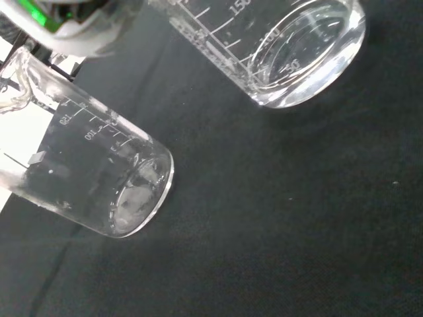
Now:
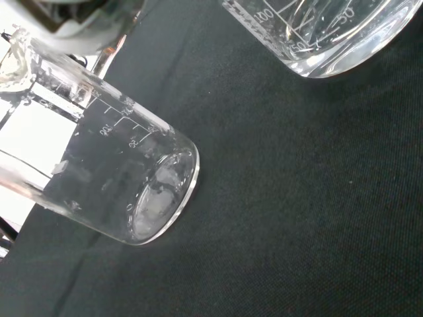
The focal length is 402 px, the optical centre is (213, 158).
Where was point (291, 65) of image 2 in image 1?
[251, 96]
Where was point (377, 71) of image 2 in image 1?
[317, 110]
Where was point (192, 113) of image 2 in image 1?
[167, 121]
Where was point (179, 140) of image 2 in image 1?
[156, 147]
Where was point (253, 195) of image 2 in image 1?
[217, 202]
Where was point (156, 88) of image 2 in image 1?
[135, 90]
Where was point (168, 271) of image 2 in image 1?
[145, 261]
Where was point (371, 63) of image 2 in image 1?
[313, 101]
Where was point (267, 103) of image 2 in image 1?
[232, 122]
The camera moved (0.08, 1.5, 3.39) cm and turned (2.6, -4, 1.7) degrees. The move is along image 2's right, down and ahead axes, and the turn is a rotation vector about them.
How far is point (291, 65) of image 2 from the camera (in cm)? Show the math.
In image 1: (251, 96)
Lens distortion: small
Corrected for the turn = (251, 96) rotated by (-2.6, 4, -1.7) degrees = (278, 113)
Disparity in y = 113 − 65 = 48 px
Pixels from centre = 113 − 158 = -45 px
Depth = (focal length × move down − pixels from centre × move ahead) ÷ disparity = (402 × 1.5 − (-45) × 3.39) ÷ 48 = (603 − (-152.55)) ÷ 48 = 755.55 ÷ 48 = 15.7 cm
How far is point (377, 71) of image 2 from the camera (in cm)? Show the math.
In image 1: (317, 110)
Lens distortion: small
Corrected for the turn = (317, 110) rotated by (-2.6, 4, -1.7) degrees = (346, 124)
Disparity in y = 124 − 71 = 53 px
Pixels from centre = 124 − 158 = -34 px
Depth = (focal length × move down − pixels from centre × move ahead) ÷ disparity = (402 × 1.5 − (-34) × 3.39) ÷ 53 = (603 − (-115.26)) ÷ 53 = 718.26 ÷ 53 = 13.6 cm
